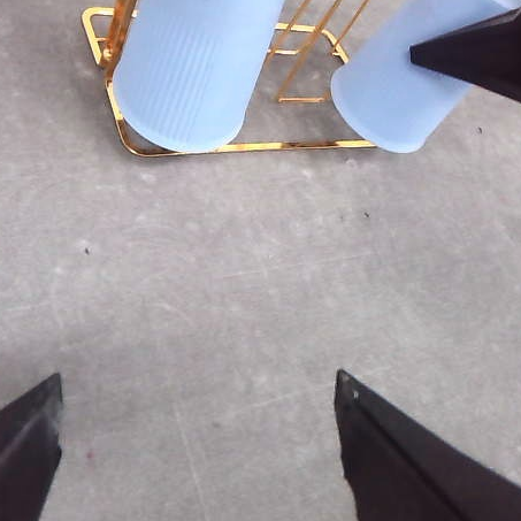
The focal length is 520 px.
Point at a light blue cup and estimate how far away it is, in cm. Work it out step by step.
Pixel: (188, 71)
Opposite edges: (129, 34), (257, 79)
Apparent size = sqrt((257 - 129)^2 + (79 - 34)^2) = 136 px
Physical size: about 7.3 cm
Depth = focal length * physical size / apparent size = 520 * 7.3 / 136 = 27.9 cm
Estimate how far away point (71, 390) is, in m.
0.266
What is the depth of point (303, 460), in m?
0.293
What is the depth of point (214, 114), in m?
0.289
